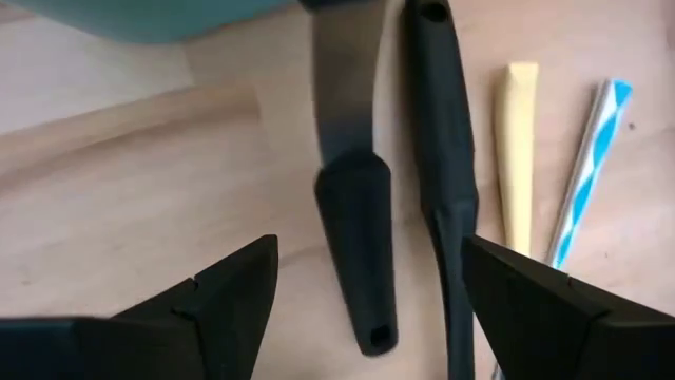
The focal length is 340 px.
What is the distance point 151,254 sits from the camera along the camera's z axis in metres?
0.165

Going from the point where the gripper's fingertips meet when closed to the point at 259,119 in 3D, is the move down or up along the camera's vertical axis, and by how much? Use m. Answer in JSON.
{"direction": "up", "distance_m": 0.055}

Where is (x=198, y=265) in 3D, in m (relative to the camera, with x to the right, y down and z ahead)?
(-0.070, 0.036, 0.169)

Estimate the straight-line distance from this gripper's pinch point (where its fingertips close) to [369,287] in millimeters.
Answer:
48

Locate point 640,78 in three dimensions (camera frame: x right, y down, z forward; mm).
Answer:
(178, -68, 201)

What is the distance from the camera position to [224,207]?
0.551 feet

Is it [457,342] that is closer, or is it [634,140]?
[457,342]

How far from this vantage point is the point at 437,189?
0.163m

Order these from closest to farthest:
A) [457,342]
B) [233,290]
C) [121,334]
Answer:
[121,334] → [233,290] → [457,342]

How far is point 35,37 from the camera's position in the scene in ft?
0.476

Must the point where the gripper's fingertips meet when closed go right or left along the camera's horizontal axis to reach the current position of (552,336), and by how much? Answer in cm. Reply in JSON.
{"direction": "right", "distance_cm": 3.1}

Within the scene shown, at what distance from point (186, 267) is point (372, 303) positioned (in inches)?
3.67

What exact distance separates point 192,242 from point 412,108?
127 mm

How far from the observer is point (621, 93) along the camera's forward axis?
0.187 m

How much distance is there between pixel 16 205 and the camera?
152 mm

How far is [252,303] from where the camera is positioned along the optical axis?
84mm

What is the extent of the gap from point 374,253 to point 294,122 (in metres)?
0.075

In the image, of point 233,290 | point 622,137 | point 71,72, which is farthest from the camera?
point 622,137

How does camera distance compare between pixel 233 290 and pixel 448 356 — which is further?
pixel 448 356

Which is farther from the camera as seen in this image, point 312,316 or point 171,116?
point 312,316

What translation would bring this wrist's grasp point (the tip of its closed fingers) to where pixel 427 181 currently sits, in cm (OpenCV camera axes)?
(3.2, -2.5, 5.6)

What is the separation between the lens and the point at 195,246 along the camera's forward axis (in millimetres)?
168

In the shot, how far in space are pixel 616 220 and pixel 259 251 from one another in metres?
0.227

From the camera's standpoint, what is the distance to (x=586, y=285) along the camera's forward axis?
0.068 m

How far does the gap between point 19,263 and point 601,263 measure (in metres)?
0.317

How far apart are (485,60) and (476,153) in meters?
0.050

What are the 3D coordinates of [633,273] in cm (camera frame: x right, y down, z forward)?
(18.9, 5.2, 21.8)
